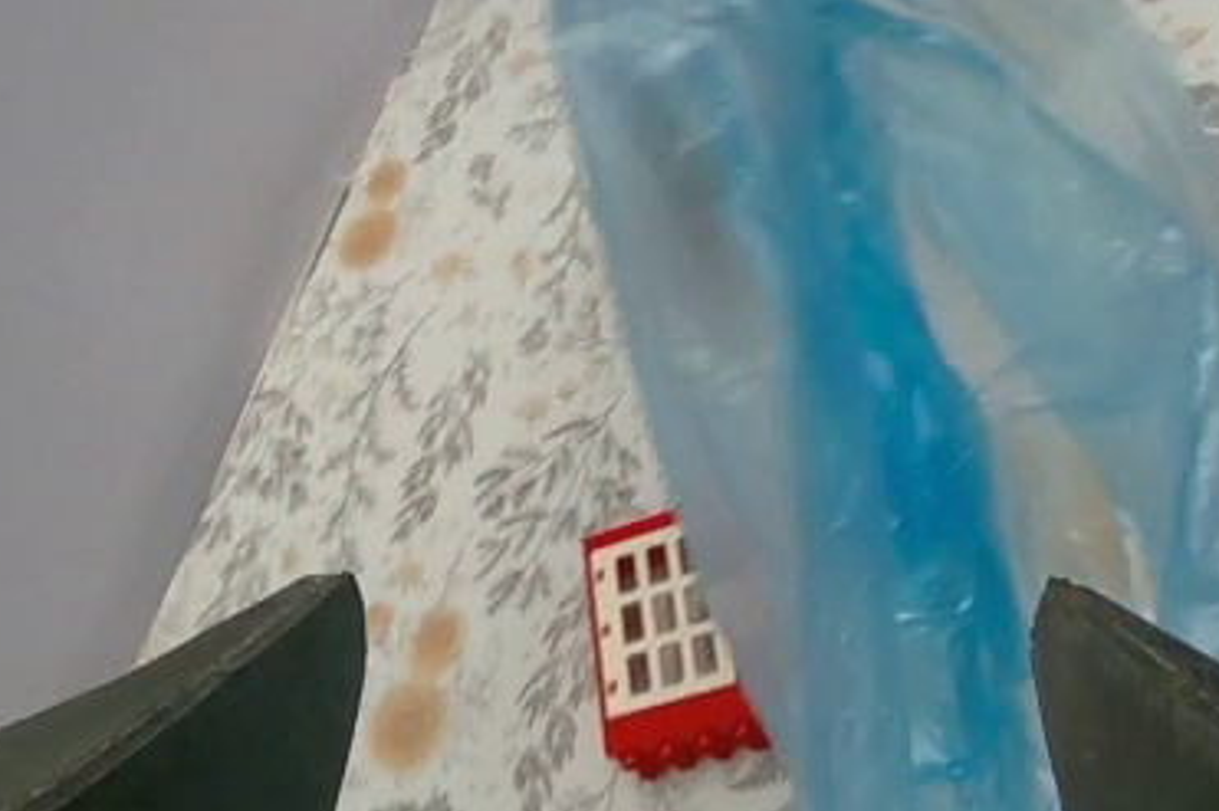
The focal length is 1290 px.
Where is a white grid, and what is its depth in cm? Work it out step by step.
Pixel: (658, 641)
Edge pixels: (597, 634), (704, 605)
Size in pixels = sqrt((704 - 597)^2 + (634 - 605)^2) = 111 px
Physical size: about 4.7 cm
Distance from the camera = focal length * physical size / size in pixels = 1290 * 4.7 / 111 = 54.6 cm
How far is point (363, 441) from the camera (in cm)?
66.7
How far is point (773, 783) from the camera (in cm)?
50.3
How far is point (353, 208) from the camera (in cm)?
74.8
